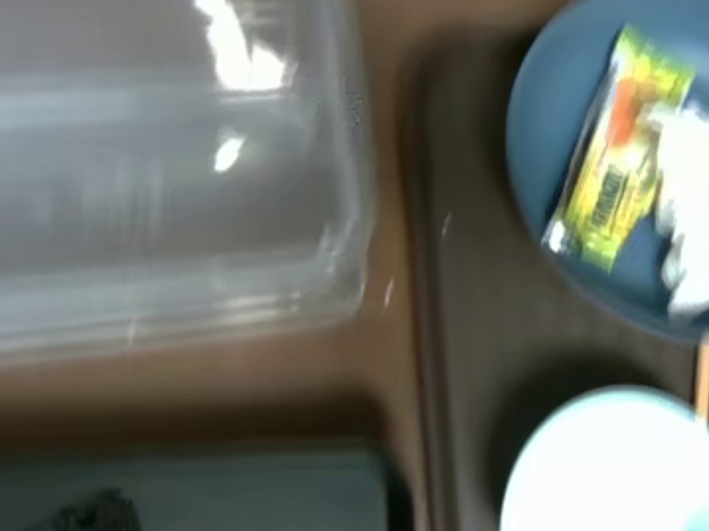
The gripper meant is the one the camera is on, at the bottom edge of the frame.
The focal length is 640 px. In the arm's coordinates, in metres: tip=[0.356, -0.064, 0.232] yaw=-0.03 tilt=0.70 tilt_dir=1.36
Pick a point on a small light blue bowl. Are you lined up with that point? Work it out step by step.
Small light blue bowl: at (627, 417)
Spot straight below the gripper: (360, 463)
Offset right in the image ≈ 0.128 m
Offset up in the image ≈ 0.023 m
Image right, in the arm's axes = (cos(yaw), sin(yaw)) = (cos(-0.03), sin(-0.03)) = (1.000, -0.030)
Image up, in the arm's axes = (-sin(yaw), cos(yaw)) = (0.030, 1.000)
Move = offset right × image right + offset up × image up = 0.128 × (1.000, -0.030) + 0.023 × (0.030, 1.000) = (0.129, 0.019) m
Goal = tip + move = (0.356, -0.064) + (0.129, 0.019) = (0.485, -0.045) m
Distance to move = √(0.129² + 0.019²) = 0.130 m
Lined up (within 0.02 m)? 0.130 ≥ 0.02, so no
